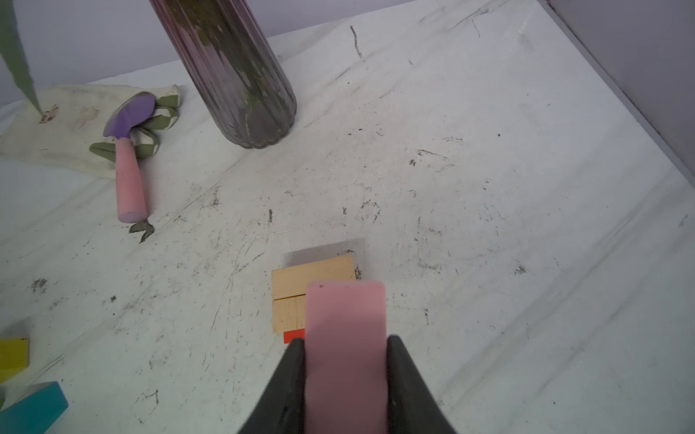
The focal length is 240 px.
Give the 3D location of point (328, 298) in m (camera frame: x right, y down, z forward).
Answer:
(-0.006, 0.030, 0.089)

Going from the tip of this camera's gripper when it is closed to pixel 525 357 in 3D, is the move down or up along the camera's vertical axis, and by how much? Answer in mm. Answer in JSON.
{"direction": "down", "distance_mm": 66}

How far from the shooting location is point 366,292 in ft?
0.293

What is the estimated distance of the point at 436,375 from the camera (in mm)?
207

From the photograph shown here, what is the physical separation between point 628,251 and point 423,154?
0.676 ft

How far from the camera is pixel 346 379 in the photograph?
83 millimetres

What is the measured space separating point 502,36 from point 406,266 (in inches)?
13.43

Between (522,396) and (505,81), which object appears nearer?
(522,396)

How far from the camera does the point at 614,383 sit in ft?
0.633

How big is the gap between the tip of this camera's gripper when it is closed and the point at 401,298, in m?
0.151

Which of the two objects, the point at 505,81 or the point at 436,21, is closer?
the point at 505,81

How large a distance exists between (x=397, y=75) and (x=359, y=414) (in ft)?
1.168

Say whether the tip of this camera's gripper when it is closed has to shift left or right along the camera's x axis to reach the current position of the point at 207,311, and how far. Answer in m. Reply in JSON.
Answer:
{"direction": "left", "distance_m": 0.135}

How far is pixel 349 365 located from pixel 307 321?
0.020m

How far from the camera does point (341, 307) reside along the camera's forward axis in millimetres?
88

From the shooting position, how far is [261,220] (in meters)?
0.276

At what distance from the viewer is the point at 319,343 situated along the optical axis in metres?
0.086

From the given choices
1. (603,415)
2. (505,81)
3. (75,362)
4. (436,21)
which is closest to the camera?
(603,415)

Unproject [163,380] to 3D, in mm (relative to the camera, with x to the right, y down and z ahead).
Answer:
(-167, 148, 226)

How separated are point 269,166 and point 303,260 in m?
0.120

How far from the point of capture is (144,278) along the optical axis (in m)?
0.264

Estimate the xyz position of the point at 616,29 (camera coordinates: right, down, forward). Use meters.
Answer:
(0.346, -0.213, 0.309)

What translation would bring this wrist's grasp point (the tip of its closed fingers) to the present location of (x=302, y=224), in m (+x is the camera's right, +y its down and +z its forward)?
(-0.044, -0.035, 0.175)

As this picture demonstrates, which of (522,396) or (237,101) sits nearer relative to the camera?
(522,396)

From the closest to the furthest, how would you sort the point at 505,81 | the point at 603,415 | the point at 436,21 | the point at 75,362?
the point at 603,415 → the point at 75,362 → the point at 505,81 → the point at 436,21

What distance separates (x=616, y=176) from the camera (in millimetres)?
254

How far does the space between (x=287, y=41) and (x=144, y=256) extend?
346 mm
